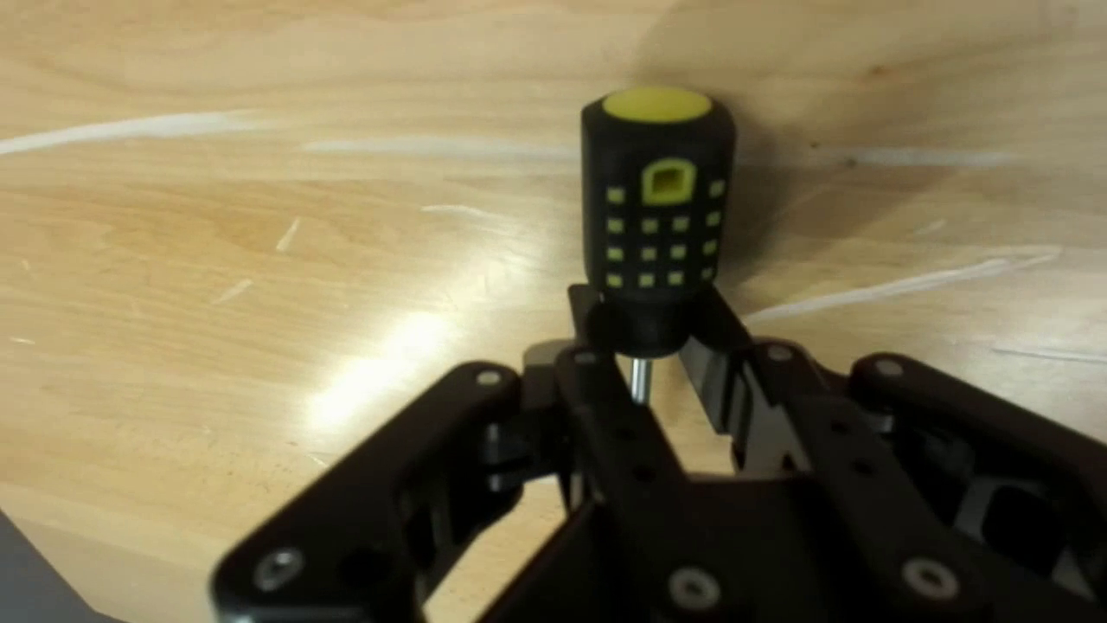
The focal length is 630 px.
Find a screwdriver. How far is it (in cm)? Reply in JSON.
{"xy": [659, 132], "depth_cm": 12.7}
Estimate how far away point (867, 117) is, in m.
0.15
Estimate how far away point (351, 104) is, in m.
0.19
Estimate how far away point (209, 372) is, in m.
0.28
